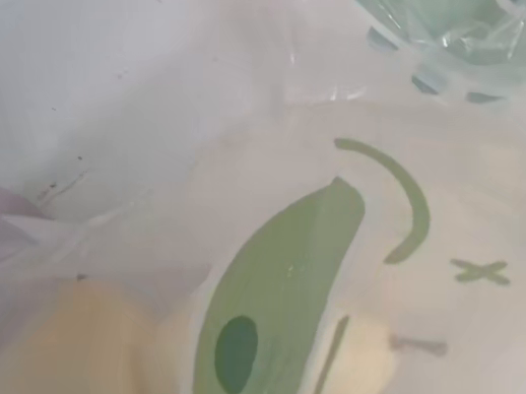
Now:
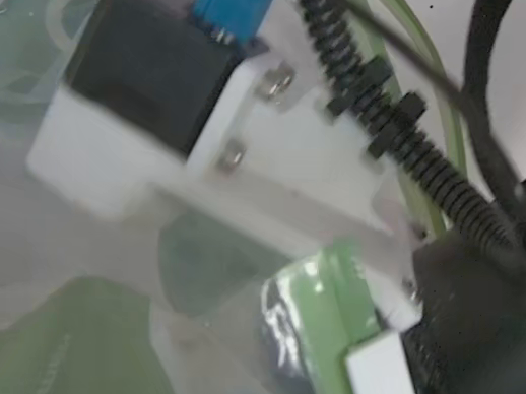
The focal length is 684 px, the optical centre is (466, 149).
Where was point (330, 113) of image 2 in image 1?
moved
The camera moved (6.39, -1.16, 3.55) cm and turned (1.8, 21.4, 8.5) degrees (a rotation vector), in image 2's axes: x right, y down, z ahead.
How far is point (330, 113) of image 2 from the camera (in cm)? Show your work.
In image 1: it moved, so can't triangulate
Depth by eye ≈ 15.4 cm
